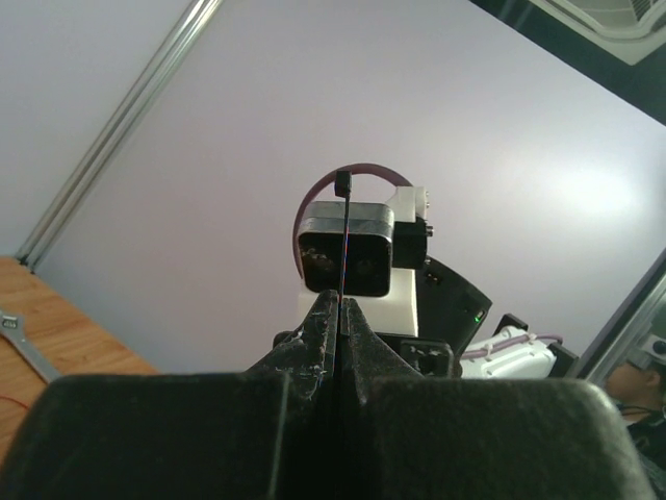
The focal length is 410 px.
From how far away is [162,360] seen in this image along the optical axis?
81.8 cm

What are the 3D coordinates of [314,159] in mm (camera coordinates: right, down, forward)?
(-49, -186, 810)

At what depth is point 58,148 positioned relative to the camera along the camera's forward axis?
742mm

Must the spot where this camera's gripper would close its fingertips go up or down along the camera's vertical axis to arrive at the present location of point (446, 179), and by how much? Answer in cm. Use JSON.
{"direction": "up", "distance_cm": 16.3}

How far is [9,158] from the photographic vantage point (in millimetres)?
667

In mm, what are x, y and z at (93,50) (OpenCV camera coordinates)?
(-416, -343, 679)

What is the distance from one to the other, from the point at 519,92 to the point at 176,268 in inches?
30.15

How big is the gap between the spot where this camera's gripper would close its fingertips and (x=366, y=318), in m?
0.050

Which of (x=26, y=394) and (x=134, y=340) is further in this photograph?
(x=134, y=340)

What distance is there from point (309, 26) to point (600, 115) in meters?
0.598

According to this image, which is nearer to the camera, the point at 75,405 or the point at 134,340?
the point at 75,405

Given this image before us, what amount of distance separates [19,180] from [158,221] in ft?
0.779

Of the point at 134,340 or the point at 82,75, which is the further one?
the point at 134,340

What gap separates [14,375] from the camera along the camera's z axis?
0.524m

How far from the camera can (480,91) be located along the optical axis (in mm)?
792

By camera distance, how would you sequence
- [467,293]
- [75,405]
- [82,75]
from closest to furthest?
[75,405] < [467,293] < [82,75]

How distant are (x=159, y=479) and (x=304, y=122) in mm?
832

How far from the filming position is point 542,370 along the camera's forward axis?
433mm

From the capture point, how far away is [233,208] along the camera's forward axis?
0.818 m

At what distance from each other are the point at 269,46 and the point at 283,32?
0.131 feet

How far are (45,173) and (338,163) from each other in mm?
551

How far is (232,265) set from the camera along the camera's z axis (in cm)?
81.5

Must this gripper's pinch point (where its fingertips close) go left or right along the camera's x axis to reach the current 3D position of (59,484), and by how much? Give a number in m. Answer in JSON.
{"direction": "left", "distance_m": 0.020}

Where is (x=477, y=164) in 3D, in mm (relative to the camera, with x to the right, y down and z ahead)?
(269, -175, 792)

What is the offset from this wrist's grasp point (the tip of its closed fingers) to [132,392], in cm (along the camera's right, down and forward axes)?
(-1.7, -0.7, -11.5)

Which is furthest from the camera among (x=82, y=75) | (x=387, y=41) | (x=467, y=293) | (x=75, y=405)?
(x=387, y=41)

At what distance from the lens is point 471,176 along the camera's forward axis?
79.2 centimetres
